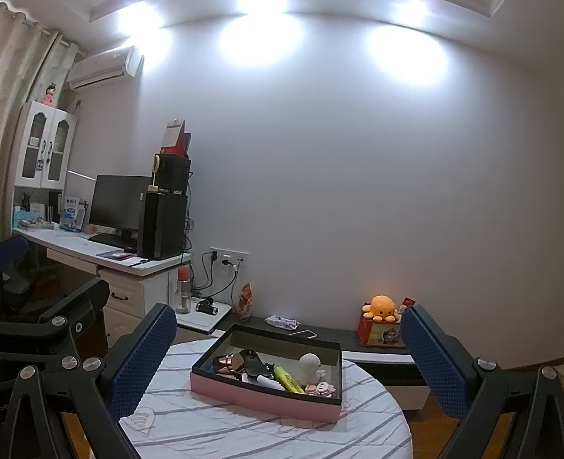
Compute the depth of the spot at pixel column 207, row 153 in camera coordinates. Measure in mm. around 1625mm
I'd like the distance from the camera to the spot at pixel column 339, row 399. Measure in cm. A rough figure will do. around 38cm
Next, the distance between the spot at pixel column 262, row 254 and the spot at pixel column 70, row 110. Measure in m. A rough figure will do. around 2.35m
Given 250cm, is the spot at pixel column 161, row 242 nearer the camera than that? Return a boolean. true
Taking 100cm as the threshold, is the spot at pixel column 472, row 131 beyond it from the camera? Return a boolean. true
